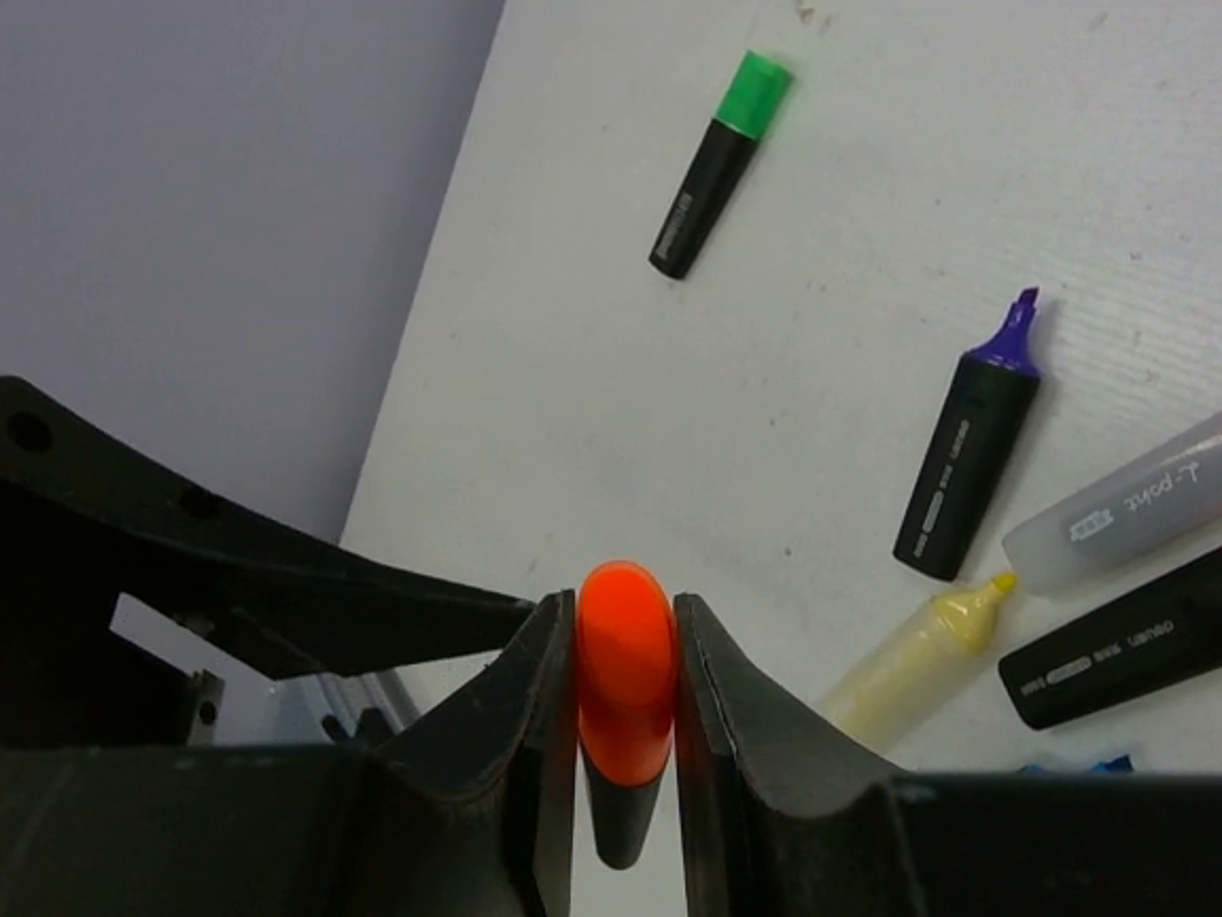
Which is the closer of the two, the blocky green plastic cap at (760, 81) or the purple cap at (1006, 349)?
The purple cap sits closer.
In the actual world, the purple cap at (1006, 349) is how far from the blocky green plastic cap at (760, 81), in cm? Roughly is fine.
That's roughly 18 centimeters.
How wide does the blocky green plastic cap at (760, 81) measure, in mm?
It's about 24 millimeters across.
